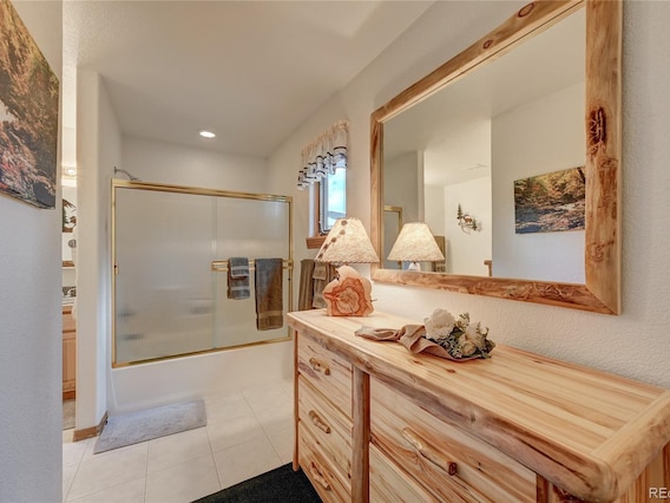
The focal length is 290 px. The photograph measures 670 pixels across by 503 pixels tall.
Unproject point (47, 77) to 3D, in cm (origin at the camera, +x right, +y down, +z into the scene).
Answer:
(-101, -61, 106)

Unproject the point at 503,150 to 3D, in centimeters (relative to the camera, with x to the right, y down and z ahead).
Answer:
(63, -38, 106)

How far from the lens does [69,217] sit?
111 inches

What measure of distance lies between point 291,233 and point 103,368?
1.76 meters

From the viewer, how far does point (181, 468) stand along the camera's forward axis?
1619mm

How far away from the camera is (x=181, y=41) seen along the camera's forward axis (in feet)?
5.39

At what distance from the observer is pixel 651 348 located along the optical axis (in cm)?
70

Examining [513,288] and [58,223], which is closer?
[513,288]

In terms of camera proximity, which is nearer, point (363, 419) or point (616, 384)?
point (616, 384)

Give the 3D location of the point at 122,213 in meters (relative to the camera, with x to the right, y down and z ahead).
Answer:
(-1.62, -0.29, 2.28)

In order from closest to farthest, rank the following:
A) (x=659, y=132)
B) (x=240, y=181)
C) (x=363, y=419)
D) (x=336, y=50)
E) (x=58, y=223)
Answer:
(x=659, y=132) < (x=363, y=419) < (x=58, y=223) < (x=336, y=50) < (x=240, y=181)

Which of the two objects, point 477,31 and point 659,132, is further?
point 477,31

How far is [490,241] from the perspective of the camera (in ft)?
3.55

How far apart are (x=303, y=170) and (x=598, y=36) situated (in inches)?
79.0

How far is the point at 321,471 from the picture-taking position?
1.23 meters

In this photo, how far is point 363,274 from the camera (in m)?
1.75

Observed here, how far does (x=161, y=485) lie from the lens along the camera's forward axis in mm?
1500

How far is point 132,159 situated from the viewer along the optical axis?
3065mm

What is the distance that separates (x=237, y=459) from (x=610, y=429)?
179 cm

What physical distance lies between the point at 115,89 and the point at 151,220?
947 millimetres

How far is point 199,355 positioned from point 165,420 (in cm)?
50

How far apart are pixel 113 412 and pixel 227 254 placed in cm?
140

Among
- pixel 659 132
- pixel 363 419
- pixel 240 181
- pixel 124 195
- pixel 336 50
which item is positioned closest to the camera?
pixel 659 132
